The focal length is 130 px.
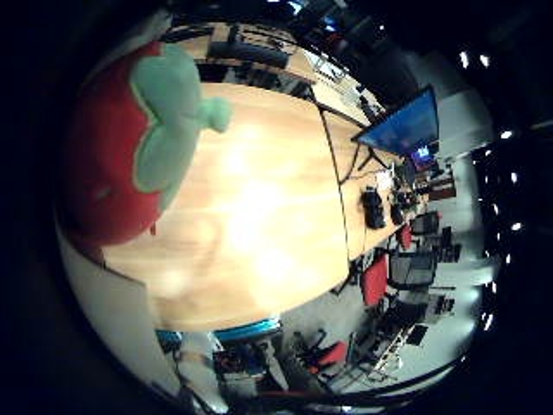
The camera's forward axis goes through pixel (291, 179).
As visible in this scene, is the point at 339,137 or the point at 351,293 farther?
the point at 351,293

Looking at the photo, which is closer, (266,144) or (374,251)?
(266,144)

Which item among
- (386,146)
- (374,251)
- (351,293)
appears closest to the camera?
(386,146)

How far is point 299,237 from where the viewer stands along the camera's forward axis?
35.8cm

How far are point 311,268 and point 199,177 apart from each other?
400mm

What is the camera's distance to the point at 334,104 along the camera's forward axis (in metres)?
0.68

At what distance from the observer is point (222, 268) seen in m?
0.25

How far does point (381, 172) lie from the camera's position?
0.76 m

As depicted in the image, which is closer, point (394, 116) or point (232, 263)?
point (232, 263)

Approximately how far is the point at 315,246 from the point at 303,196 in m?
0.16

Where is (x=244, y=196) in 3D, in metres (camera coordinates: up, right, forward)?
(-0.017, -0.108, 0.313)

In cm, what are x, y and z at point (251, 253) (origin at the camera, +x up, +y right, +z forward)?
(-15.5, -8.9, 29.1)

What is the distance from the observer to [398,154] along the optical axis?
30.75 inches

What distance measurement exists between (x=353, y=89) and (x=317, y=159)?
63.8 centimetres

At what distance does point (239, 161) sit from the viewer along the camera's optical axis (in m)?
0.32

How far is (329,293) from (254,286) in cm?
143.5

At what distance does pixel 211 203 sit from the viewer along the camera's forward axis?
0.902 ft

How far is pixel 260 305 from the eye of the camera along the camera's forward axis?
0.26 metres

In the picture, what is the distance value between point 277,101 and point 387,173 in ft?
3.00

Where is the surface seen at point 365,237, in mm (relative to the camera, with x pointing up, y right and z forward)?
(-238, 383, 560)

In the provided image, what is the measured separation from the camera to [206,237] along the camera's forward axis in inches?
9.98

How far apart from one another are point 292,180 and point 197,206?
0.26 m

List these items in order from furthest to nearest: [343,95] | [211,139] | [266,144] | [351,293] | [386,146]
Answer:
1. [351,293]
2. [343,95]
3. [386,146]
4. [266,144]
5. [211,139]
